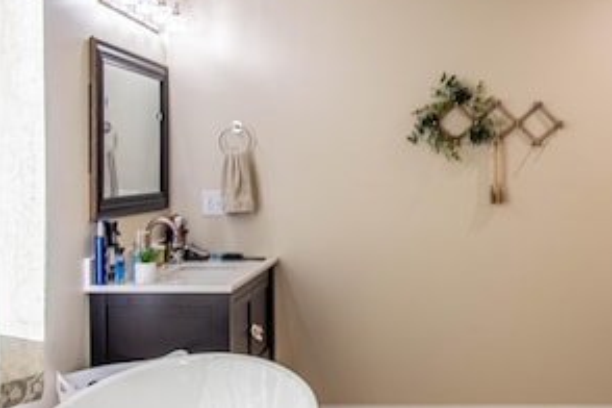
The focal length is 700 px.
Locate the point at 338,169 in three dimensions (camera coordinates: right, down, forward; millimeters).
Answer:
(176, -175, 3641)

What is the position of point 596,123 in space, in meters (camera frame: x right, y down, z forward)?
(1.48, -0.41, 3.43)

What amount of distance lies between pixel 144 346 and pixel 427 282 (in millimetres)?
1475

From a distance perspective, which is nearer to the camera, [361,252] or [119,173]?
[119,173]

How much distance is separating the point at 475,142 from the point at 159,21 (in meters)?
1.63

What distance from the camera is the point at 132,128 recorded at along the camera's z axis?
3231 millimetres

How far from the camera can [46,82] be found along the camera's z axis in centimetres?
252

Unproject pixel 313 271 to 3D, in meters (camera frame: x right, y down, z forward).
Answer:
(0.05, 0.35, 3.66)

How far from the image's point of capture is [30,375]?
7.18 feet

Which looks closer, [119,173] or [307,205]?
[119,173]

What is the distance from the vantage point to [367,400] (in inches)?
143

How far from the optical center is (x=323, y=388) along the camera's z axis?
3679 mm

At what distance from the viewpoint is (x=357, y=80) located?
363cm

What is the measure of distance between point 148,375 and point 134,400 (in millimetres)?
100

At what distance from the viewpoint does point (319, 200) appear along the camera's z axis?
365cm

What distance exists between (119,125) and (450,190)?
5.23 feet

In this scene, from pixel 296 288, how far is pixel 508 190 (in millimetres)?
1205

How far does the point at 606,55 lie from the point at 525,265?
45.4 inches

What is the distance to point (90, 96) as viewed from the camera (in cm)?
284

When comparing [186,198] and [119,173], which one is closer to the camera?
[119,173]

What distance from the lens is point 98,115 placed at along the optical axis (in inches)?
113
